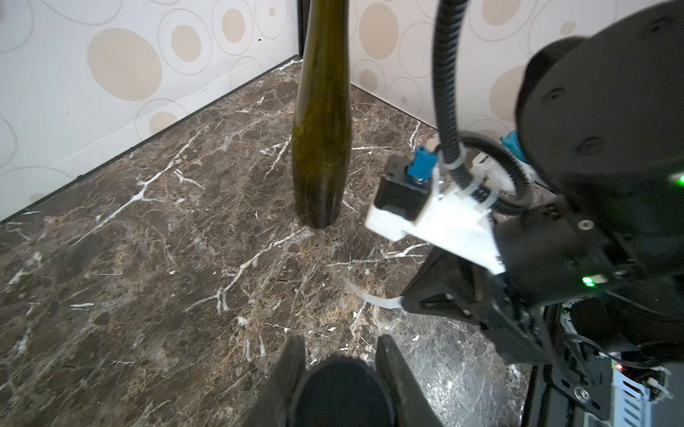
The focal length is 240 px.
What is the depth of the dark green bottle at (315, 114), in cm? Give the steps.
Real size ≈ 5.9 cm
Edge pixels: (294, 114), (351, 114)
Size in pixels = 351 - 294 = 57 px
Distance from the camera = focal length · real size / size in pixels = 240 · 5.9 / 57 = 24.8 cm
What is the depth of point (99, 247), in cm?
34.2
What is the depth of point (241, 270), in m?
0.345
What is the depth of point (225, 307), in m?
0.318
